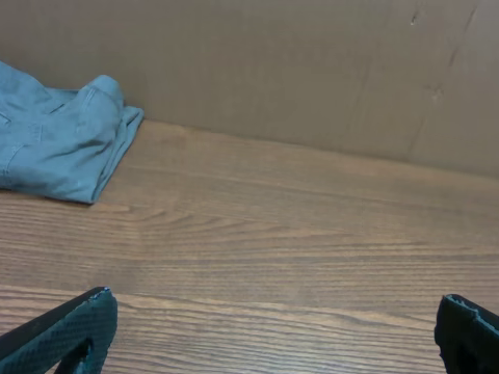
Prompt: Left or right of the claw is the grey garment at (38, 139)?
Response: left

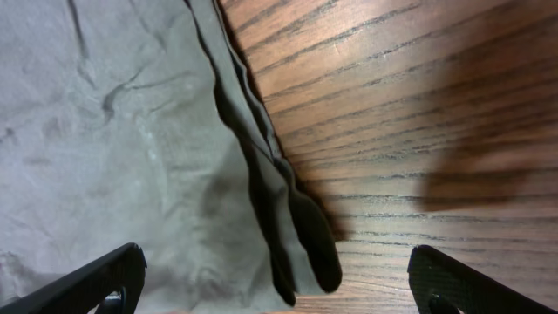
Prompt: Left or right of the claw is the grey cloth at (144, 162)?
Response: left

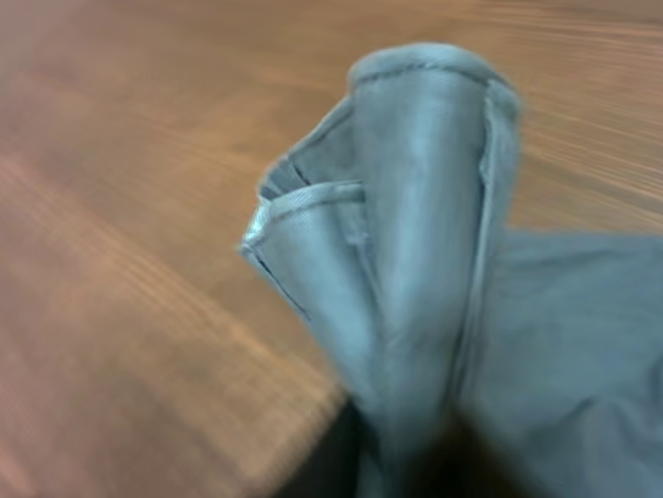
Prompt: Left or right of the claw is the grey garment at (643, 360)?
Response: right

